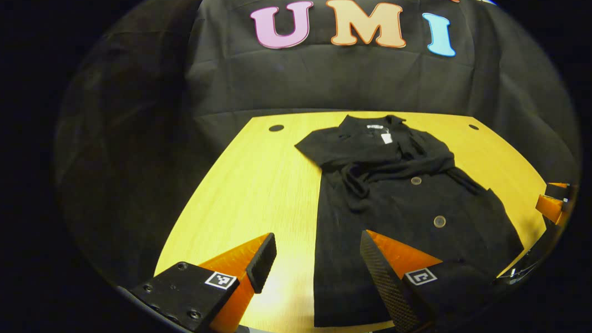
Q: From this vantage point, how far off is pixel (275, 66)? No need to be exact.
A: ~67 cm.
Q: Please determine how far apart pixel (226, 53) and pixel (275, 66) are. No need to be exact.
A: ~28 cm.
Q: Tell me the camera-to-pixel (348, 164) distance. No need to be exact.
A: ~30 cm.
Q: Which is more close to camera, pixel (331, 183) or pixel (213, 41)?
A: Pixel (331, 183).
